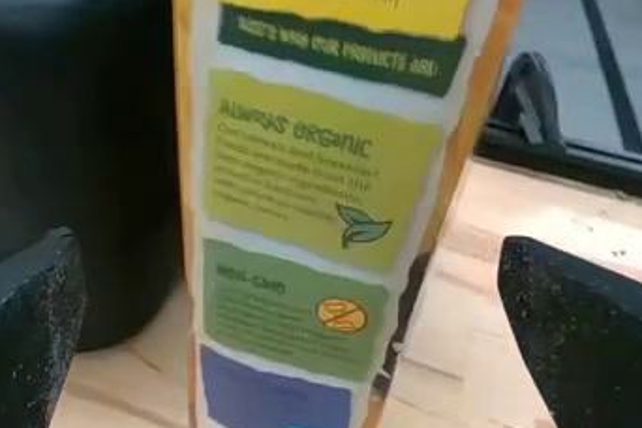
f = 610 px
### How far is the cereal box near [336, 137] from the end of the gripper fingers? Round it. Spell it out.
Three centimetres.

